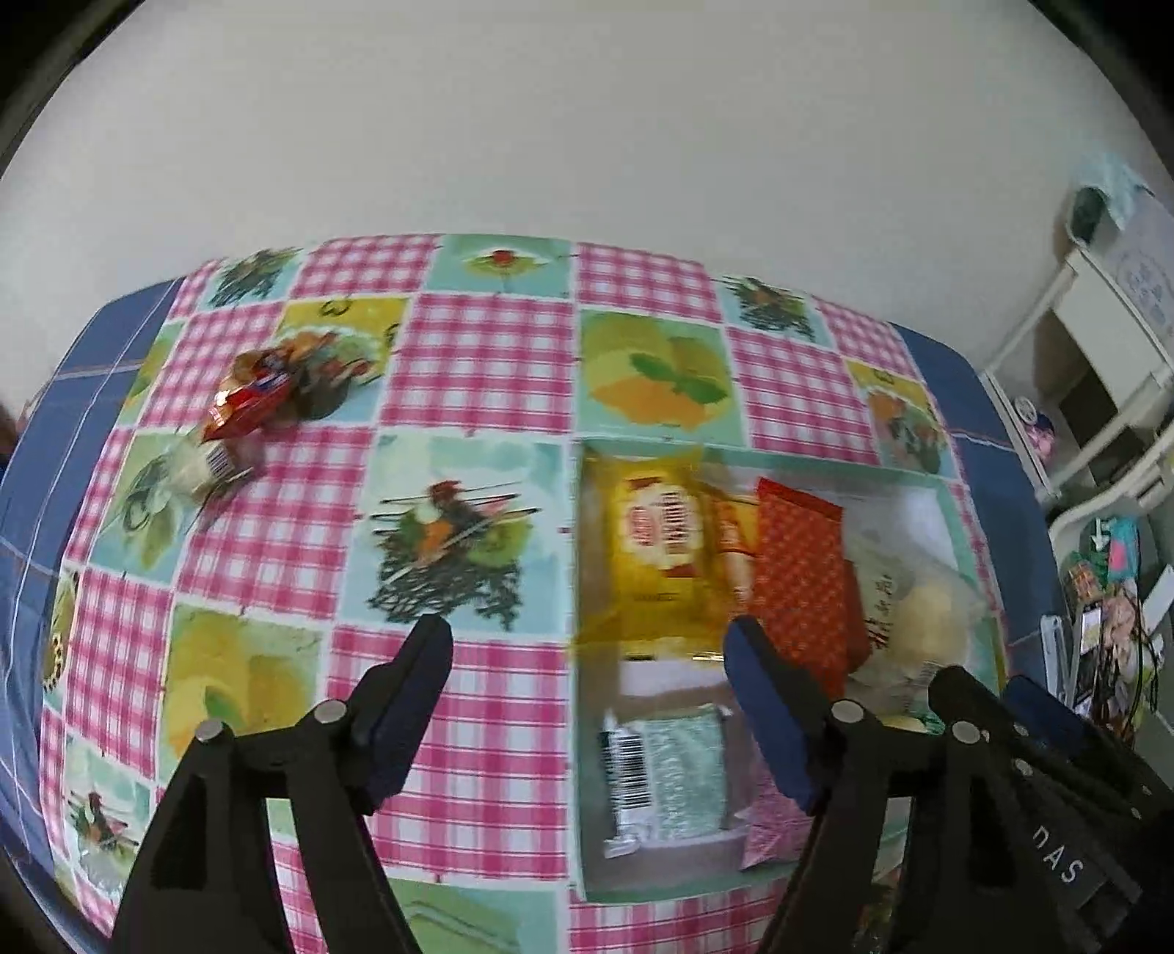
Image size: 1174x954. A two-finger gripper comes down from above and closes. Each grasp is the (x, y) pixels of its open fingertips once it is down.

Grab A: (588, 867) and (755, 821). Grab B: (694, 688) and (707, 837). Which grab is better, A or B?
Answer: B

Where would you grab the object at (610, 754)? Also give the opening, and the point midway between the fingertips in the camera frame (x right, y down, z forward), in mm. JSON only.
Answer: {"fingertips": [[583, 785], [731, 772]], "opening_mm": 74, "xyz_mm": [36, 130, 182]}

